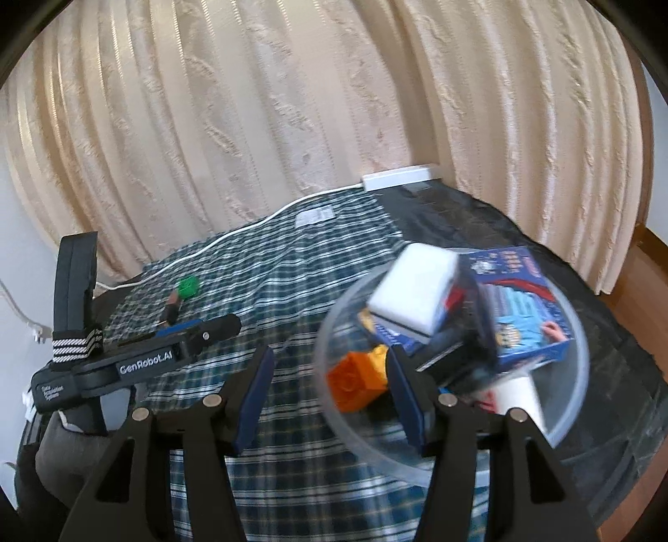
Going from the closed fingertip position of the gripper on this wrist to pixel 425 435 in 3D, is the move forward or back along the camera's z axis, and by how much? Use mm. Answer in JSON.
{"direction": "back", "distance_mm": 65}

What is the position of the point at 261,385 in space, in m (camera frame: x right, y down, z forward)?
(-0.027, 0.040, 0.096)

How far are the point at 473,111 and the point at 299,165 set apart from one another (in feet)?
1.382

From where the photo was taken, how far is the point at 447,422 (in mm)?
65

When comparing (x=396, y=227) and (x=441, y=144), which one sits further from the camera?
(x=441, y=144)

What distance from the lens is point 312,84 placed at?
0.404m

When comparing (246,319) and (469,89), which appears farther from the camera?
(469,89)

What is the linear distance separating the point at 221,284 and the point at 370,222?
27.1 cm

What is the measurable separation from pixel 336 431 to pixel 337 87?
57.5 centimetres

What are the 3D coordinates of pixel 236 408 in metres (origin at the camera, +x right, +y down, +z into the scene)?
(-0.030, 0.040, 0.073)

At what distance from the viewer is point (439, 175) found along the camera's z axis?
0.511 meters

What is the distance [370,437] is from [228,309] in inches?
10.04

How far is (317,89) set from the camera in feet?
1.357

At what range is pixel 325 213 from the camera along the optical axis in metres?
0.510

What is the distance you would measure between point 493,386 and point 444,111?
0.472 meters

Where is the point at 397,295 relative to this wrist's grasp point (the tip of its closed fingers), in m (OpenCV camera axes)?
(0.053, -0.028, 0.070)

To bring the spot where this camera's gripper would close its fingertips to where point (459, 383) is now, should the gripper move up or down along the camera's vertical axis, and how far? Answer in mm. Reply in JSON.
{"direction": "down", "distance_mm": 33}

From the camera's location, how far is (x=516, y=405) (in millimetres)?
101

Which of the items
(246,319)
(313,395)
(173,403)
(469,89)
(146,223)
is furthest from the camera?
(146,223)

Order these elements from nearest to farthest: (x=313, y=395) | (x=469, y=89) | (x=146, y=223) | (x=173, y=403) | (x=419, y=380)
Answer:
(x=419, y=380), (x=313, y=395), (x=173, y=403), (x=469, y=89), (x=146, y=223)

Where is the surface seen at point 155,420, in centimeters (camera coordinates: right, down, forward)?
(-5.9, 4.6, 6.3)

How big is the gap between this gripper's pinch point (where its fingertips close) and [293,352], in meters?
0.129

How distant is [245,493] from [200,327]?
5.37 inches

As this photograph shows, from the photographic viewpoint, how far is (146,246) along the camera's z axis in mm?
586

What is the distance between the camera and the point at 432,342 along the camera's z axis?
0.187 m

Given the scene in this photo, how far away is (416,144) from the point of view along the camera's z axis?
1.680 feet
